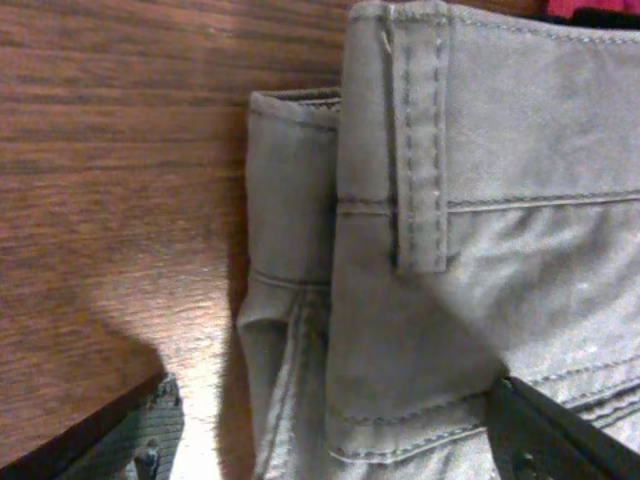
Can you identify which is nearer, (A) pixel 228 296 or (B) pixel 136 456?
(B) pixel 136 456

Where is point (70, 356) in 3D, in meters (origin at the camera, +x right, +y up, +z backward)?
(-0.052, -0.024, -0.091)

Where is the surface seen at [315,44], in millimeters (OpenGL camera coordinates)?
(-1, 49, -107)

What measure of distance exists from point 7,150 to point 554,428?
10.8cm

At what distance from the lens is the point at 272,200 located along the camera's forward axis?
0.09 metres

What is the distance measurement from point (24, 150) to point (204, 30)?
44 mm

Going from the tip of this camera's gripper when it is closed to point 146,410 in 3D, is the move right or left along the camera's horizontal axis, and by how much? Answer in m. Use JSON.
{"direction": "left", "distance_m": 0.034}

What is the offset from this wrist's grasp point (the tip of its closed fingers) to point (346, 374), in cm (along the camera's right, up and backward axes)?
(0.2, 0.7, 0.7)

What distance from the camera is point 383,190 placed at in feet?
0.28

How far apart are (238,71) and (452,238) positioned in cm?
6.1

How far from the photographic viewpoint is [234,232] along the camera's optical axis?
0.341 ft

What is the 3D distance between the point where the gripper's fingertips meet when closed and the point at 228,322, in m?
0.03

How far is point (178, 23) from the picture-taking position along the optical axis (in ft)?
0.30

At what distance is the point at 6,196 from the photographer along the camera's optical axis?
8.2 centimetres

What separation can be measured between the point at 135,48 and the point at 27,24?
0.02 m

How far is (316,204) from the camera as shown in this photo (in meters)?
0.09

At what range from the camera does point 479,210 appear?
0.09 metres

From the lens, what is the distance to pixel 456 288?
9.3cm

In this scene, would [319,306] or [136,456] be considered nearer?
[136,456]

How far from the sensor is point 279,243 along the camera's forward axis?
0.310 feet

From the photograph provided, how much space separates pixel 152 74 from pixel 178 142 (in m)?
0.01

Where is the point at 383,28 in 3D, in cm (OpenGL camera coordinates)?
(1.2, 4.0, -8.0)

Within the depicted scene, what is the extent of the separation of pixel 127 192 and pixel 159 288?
22mm
